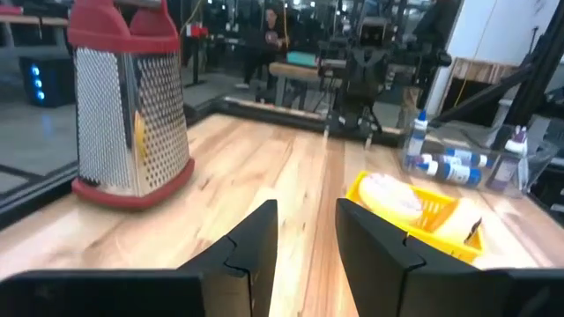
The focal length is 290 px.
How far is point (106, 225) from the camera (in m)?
0.330
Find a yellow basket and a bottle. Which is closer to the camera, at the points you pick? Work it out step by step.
Yellow basket: pixel (467, 251), depth ≈ 28.4 cm
Bottle: pixel (459, 174), depth ≈ 55.8 cm
Depths: 28.4 < 55.8
Closer to the camera: yellow basket
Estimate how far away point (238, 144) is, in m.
0.610
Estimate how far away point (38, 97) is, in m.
2.978
